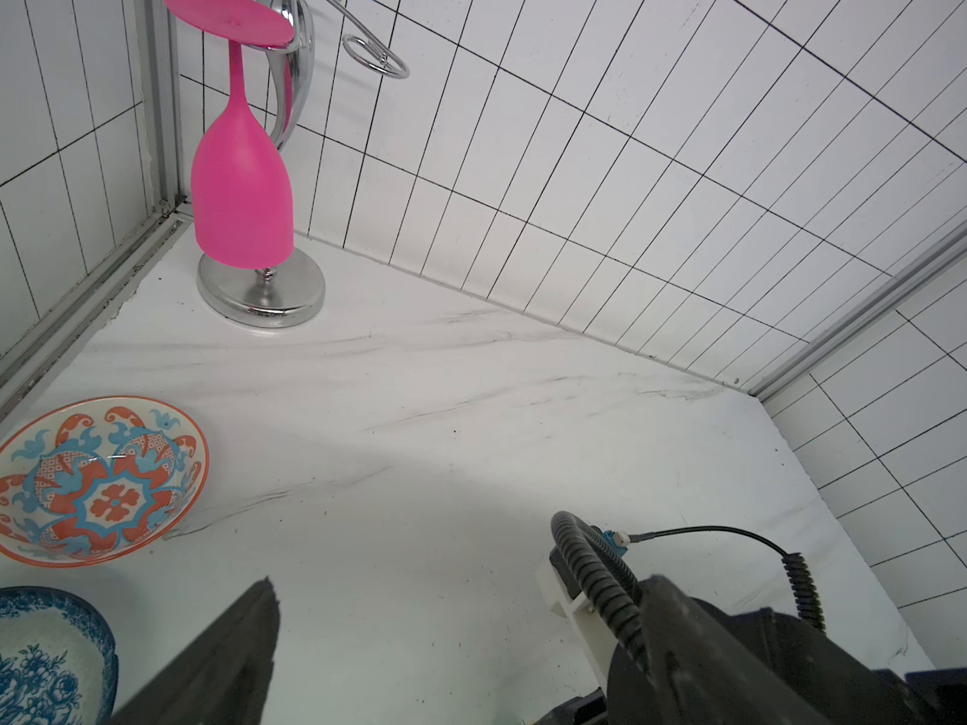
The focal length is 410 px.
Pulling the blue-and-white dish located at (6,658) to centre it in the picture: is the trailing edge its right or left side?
Left.
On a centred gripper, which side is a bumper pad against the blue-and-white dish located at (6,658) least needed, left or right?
Right.
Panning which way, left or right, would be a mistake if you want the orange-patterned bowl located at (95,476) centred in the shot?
Right.
